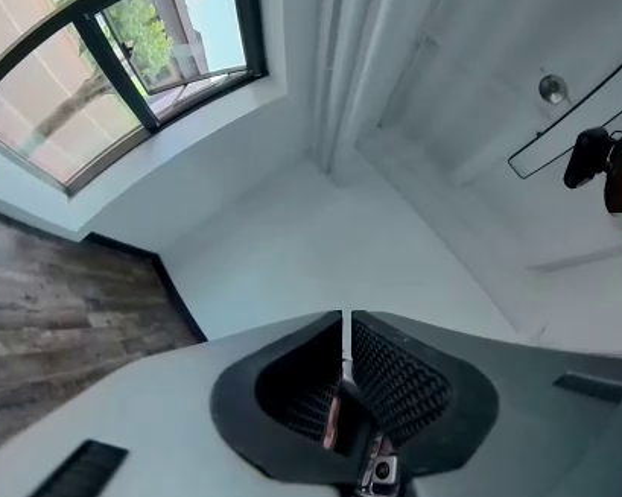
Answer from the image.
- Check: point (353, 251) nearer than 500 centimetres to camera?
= yes
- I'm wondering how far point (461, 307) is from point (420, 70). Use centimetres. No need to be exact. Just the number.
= 260
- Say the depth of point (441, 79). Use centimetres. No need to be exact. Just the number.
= 164
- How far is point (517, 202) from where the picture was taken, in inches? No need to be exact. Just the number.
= 73
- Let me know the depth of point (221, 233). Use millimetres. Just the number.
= 2261
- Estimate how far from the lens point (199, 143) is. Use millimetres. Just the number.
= 1344
